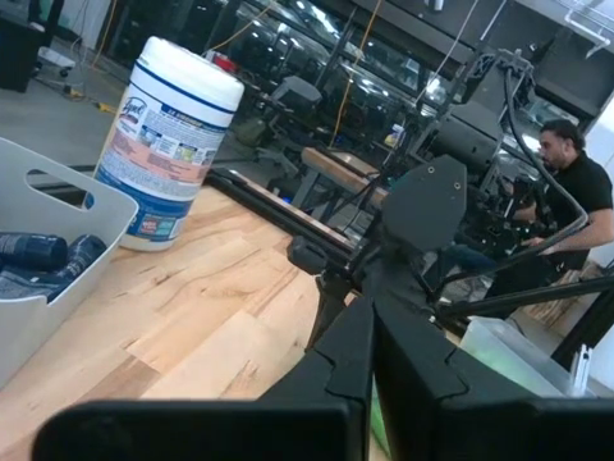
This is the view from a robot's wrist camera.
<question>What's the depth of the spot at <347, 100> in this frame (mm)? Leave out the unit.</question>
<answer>4092</answer>
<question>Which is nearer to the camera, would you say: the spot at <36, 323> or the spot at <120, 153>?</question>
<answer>spot at <36, 323></answer>
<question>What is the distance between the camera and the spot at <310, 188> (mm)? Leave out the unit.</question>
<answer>2261</answer>
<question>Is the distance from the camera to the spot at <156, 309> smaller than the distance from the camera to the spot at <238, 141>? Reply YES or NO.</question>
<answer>YES</answer>
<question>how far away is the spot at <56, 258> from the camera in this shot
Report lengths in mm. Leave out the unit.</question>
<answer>320</answer>
